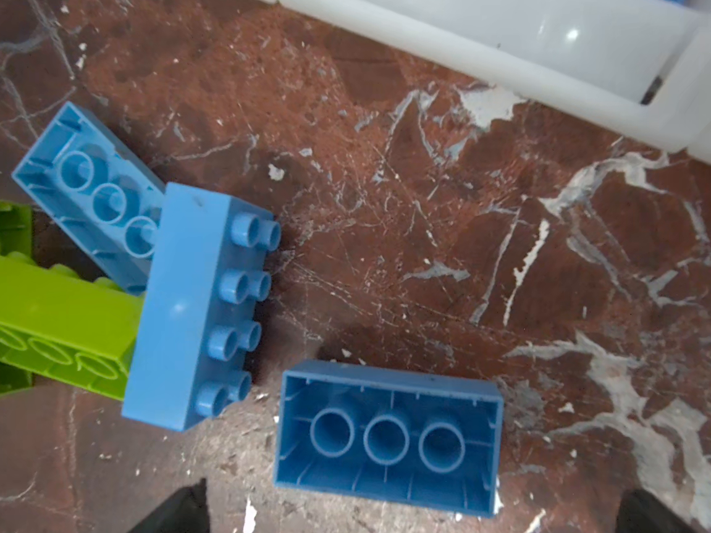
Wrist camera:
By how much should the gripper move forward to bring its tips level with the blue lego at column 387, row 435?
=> 3.1 cm
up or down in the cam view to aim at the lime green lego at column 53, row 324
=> Up
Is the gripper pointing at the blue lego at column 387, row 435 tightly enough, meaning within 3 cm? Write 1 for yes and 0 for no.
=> 1
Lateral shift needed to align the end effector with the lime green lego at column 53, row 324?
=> 9.8 cm to the left
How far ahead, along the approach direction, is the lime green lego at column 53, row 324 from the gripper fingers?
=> 3.9 cm
